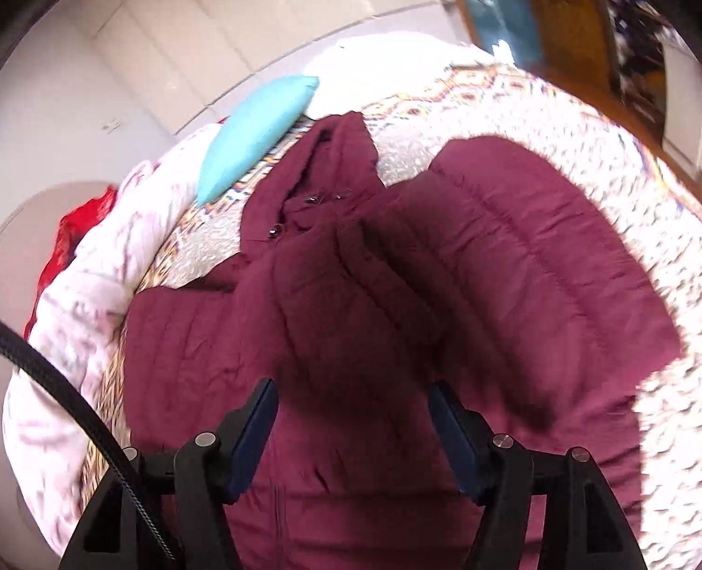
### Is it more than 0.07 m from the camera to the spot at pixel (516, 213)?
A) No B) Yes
B

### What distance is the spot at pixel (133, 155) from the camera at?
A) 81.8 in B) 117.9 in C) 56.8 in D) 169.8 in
C

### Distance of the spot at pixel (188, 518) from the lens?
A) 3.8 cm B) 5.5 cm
A

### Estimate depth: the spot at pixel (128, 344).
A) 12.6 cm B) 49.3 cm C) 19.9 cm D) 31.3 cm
D

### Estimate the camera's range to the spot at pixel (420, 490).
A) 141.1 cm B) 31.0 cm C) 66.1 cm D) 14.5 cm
D

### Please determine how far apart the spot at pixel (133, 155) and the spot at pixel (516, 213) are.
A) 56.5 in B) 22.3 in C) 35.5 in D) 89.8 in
D

